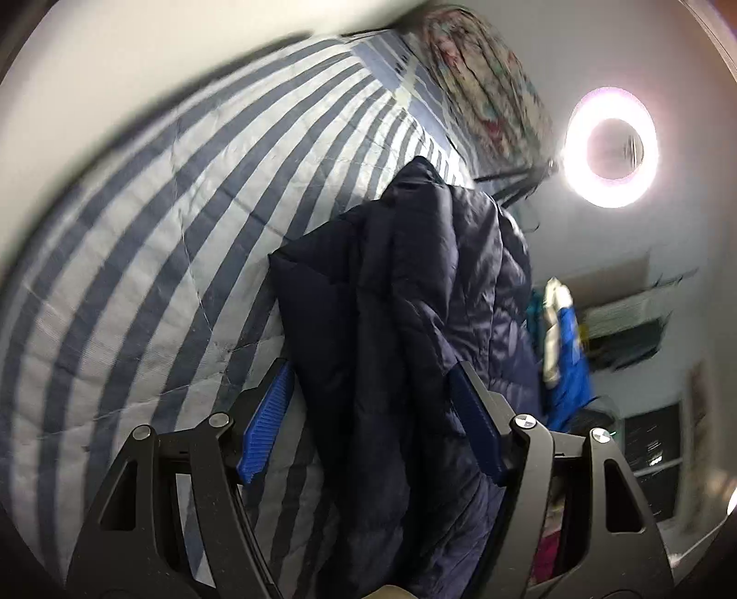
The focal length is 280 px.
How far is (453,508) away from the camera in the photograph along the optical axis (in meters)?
0.107

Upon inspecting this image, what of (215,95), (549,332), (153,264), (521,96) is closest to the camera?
(153,264)

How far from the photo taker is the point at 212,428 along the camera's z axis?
6.7 centimetres

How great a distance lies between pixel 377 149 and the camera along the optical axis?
26.4 cm

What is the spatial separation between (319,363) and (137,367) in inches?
3.31

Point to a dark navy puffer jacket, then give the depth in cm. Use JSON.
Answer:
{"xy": [405, 313], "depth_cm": 13.4}

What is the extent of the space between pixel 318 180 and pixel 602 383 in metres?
3.918

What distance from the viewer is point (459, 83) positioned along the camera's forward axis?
2.423ft

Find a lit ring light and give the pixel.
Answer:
(610, 159)

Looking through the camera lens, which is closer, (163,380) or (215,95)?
(163,380)

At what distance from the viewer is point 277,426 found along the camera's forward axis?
0.094 metres

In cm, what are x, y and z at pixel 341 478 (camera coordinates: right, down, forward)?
(-1.5, 10.0, 12.7)

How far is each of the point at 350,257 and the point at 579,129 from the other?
54.9 centimetres

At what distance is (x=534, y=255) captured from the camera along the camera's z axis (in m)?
1.952

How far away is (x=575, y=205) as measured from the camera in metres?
1.464

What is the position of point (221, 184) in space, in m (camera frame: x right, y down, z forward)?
(-0.079, -0.056, 0.127)

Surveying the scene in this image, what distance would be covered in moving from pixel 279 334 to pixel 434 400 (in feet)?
0.273

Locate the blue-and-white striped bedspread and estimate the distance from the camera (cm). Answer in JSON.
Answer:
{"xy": [152, 258], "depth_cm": 9.4}

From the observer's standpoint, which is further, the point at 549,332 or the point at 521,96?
the point at 521,96

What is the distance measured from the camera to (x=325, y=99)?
0.719ft

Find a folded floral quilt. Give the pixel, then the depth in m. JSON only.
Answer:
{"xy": [478, 78], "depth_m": 0.707}
